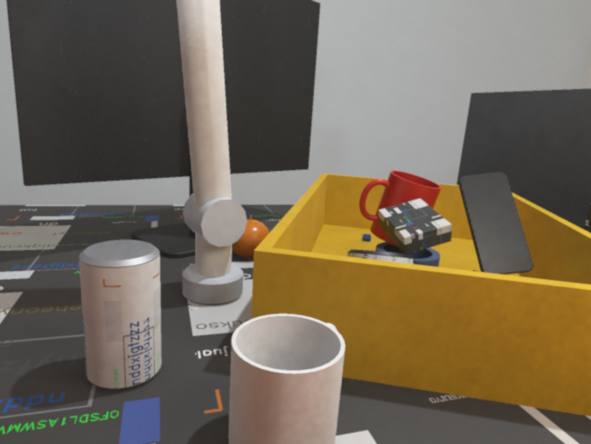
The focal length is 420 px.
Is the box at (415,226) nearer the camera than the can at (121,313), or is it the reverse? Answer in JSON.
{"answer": "can"}

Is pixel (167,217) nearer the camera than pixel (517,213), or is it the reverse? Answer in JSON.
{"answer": "pixel (517,213)"}

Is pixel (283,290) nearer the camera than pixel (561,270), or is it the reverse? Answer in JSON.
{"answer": "pixel (283,290)"}

